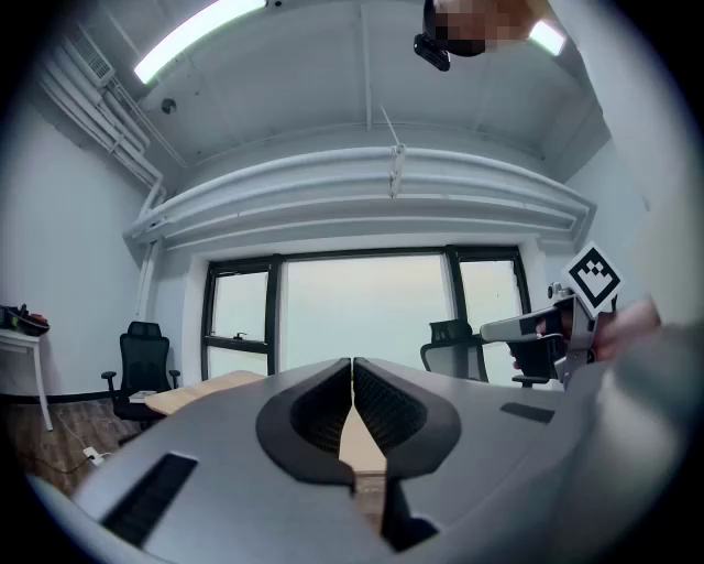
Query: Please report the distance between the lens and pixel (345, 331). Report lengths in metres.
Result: 1.416
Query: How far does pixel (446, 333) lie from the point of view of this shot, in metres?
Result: 1.046
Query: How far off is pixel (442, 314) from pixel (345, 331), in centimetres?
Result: 89.0
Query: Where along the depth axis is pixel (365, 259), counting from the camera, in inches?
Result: 61.3
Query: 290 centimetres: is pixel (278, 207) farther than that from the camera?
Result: No.
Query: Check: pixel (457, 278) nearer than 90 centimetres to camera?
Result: No.
